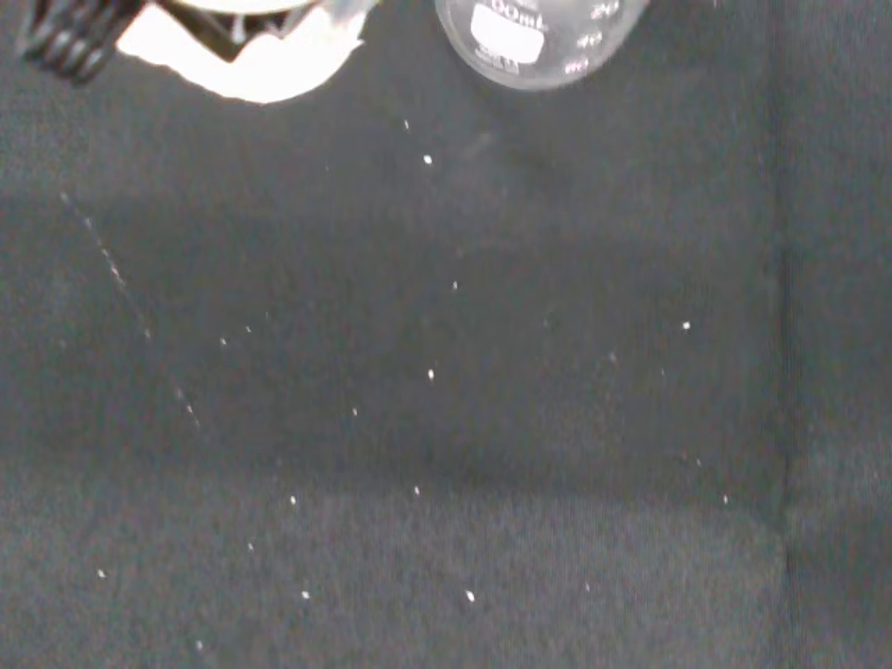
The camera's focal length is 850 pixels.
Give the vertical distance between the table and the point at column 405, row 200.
Approximately 0.0 cm.

